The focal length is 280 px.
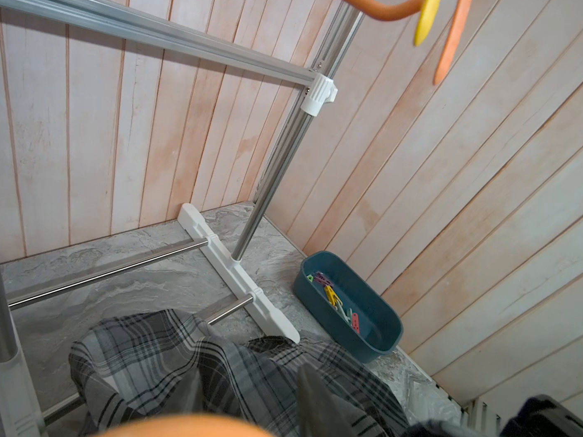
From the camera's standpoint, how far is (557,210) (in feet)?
1.845

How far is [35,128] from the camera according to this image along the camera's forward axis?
32.7cm

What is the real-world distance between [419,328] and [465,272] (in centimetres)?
16.9

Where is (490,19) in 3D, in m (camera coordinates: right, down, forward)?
(0.339, -0.326, 0.547)

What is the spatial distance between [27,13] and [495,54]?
708 mm

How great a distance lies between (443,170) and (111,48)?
631 mm

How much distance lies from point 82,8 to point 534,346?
0.899 meters

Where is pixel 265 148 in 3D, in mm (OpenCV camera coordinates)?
(-78, -178, 756)

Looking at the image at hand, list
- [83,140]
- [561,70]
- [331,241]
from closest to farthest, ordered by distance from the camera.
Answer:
[83,140] → [561,70] → [331,241]

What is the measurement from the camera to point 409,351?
74.7 cm

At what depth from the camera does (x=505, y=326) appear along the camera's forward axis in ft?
2.090

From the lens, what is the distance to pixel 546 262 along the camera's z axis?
584 millimetres

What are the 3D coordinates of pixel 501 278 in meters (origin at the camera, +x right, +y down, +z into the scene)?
(0.406, 0.111, 0.623)

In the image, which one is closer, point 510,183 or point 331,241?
point 510,183

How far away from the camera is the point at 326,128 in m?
0.730

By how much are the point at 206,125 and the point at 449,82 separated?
48.4 cm

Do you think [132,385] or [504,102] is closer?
[132,385]

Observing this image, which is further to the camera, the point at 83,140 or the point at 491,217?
the point at 491,217

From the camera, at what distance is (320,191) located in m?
0.773

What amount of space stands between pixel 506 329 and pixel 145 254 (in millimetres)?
743

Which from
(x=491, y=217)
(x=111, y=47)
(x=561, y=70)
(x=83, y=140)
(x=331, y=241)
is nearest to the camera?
(x=111, y=47)

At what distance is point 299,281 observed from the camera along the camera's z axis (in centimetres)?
62.2

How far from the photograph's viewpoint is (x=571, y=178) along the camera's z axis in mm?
545
